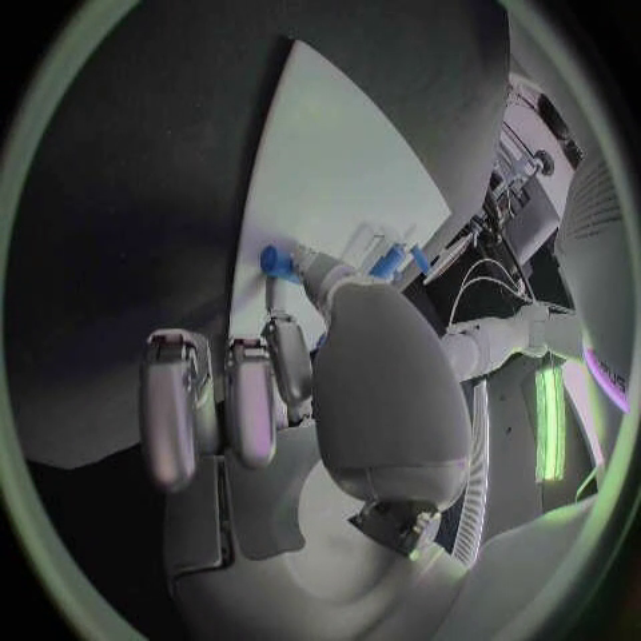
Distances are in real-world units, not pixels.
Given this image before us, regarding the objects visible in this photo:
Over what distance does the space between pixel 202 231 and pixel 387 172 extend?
0.13 metres

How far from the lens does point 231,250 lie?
0.318 ft

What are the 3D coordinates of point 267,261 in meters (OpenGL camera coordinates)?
(-0.030, 0.030, -0.108)

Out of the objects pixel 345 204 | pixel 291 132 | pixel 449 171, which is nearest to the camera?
pixel 291 132

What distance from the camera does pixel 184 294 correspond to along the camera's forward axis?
0.09 m

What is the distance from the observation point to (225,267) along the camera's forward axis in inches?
4.04

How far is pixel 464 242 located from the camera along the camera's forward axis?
1230 mm

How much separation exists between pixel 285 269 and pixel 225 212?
1.96 inches

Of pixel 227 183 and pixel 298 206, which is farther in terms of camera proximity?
pixel 298 206

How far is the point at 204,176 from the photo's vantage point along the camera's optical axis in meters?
0.06

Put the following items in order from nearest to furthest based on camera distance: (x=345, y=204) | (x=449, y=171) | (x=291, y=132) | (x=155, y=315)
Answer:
(x=291, y=132) → (x=155, y=315) → (x=345, y=204) → (x=449, y=171)

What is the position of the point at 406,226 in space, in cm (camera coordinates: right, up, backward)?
(11.9, 9.8, -20.5)

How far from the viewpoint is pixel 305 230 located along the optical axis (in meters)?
0.12

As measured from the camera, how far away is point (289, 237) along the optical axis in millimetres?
114

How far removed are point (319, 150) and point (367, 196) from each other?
63 mm

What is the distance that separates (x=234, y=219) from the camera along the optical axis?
83mm

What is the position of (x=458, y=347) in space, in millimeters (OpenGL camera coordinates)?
(305, -48, -309)

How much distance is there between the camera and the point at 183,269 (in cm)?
8.2

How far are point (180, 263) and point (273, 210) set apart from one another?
56mm

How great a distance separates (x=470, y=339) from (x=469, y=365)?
4.6cm

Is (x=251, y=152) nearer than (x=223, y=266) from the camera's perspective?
Yes

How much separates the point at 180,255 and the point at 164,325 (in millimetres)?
50

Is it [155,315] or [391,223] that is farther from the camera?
[391,223]
